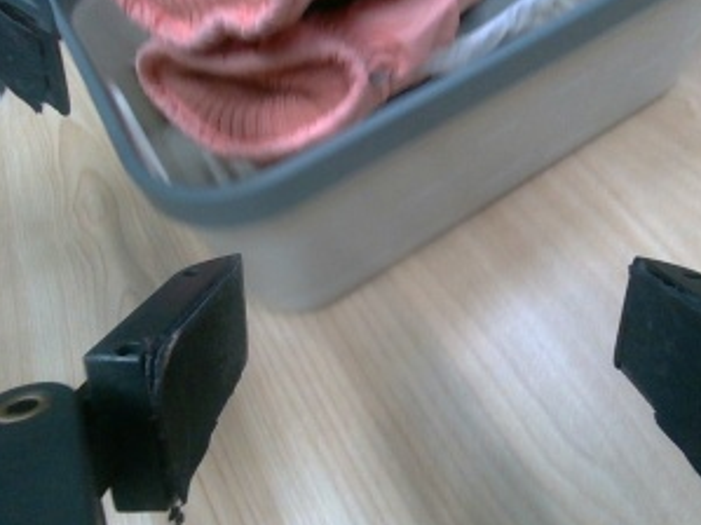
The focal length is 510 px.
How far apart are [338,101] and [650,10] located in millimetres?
120

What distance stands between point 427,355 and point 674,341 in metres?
0.13

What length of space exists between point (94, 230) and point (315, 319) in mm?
135

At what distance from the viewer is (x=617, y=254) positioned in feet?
0.68

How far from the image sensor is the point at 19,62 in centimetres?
10.2

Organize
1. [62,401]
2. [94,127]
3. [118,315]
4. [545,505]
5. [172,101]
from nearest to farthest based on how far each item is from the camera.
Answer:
[62,401] < [545,505] < [172,101] < [118,315] < [94,127]

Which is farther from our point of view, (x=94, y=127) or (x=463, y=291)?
(x=94, y=127)

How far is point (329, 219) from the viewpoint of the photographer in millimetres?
172

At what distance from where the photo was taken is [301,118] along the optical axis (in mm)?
198

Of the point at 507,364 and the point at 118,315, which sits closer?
the point at 507,364

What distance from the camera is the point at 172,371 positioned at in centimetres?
6.8

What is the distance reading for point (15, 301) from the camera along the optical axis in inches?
10.09

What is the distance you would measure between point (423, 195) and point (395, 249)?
0.03m

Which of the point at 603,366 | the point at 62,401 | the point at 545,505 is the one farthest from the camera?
the point at 603,366

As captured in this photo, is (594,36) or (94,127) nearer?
(594,36)

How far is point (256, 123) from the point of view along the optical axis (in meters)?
0.20

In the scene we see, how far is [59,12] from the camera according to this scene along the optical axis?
9.10 inches

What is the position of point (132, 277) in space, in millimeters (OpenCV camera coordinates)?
(-104, 7, 250)

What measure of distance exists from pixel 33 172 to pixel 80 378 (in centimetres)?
14.7

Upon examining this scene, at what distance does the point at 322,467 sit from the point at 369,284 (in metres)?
0.08

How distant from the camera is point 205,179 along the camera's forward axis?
10.38 inches

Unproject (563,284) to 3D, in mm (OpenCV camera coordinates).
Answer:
(88, 9, 206)

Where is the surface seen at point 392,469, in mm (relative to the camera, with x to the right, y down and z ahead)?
(15, 74, 180)
